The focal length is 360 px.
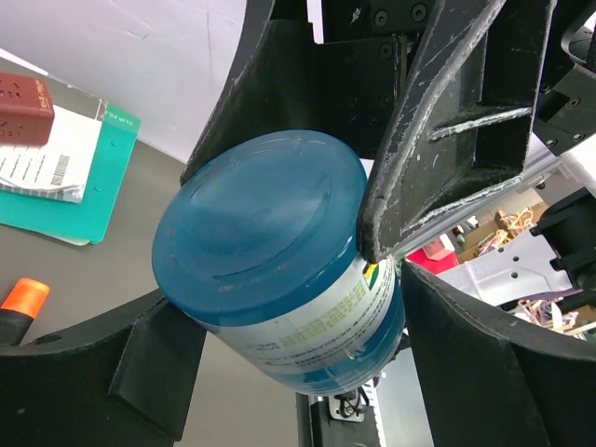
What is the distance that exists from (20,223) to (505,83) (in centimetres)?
43.9

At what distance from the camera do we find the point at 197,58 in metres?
0.520

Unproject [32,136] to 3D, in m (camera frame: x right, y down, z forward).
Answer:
(-0.299, -0.097, 0.397)

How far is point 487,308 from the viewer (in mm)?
94

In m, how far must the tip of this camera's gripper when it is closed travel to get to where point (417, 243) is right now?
0.765

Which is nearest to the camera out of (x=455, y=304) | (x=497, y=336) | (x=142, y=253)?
(x=497, y=336)

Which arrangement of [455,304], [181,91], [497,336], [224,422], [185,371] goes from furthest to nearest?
[181,91] > [224,422] > [185,371] > [455,304] > [497,336]

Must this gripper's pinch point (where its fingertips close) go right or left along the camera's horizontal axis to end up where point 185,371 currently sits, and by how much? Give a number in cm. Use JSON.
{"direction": "left", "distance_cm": 3.9}

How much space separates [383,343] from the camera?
0.378 ft

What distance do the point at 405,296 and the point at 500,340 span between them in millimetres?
65

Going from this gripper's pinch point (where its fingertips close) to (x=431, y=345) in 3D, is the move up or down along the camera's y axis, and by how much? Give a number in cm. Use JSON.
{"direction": "down", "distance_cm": 1.7}

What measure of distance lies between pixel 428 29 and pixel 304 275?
74mm

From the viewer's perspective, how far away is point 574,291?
0.389 m

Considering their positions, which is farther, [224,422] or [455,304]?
[224,422]

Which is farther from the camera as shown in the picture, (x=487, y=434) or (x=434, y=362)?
(x=434, y=362)

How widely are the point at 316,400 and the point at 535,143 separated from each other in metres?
0.622

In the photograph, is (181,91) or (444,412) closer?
(444,412)

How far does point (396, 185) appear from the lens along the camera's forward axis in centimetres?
8.5

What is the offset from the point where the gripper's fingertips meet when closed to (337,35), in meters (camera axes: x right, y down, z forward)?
(0.014, -0.101, 0.007)

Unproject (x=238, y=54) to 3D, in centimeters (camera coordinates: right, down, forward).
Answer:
(-2.4, -6.4, 13.8)

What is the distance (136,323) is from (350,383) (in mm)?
70

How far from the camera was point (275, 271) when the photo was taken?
8.2 cm

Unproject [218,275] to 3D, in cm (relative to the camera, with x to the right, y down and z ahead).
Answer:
(-2.0, 1.2, 8.7)

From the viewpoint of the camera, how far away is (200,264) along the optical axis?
0.297 feet

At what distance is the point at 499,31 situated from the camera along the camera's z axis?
0.371 ft

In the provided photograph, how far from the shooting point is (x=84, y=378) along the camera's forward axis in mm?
65
